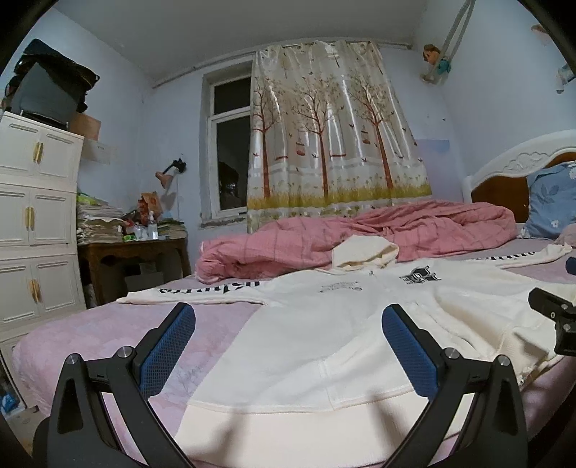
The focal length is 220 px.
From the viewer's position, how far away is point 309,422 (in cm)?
12.3

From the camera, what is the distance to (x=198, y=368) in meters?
0.218

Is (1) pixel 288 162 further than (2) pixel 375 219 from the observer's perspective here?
Yes

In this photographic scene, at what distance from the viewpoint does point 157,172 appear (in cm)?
146.9

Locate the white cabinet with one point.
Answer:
(36,216)

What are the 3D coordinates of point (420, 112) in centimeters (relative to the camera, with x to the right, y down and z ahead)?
(113.4, -108.5, 138.7)

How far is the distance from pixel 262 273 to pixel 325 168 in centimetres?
97.8

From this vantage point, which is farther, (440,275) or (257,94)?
(257,94)

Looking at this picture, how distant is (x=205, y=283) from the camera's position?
0.817 m

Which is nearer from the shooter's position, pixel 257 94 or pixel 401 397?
pixel 401 397

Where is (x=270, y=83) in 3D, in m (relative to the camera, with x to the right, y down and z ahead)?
(-0.121, -1.214, 1.397)

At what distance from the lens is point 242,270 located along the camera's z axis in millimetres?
863

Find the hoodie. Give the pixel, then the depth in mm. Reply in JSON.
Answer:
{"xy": [324, 331], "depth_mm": 302}

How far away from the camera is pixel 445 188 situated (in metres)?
1.367

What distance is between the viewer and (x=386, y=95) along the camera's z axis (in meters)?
1.390

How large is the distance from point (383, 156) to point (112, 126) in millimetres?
2272

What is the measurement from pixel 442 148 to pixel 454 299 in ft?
5.634

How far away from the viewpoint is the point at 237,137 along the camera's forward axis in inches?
70.98

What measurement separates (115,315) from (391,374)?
563mm
